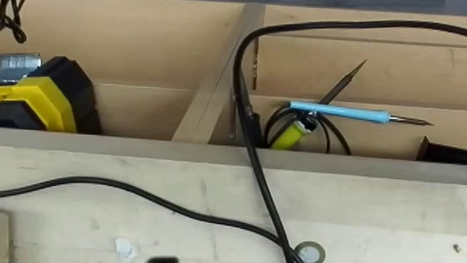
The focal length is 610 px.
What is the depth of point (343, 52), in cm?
106.7
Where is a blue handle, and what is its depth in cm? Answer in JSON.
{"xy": [362, 114], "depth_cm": 74.9}
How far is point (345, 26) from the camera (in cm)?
108.4
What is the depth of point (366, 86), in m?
1.087
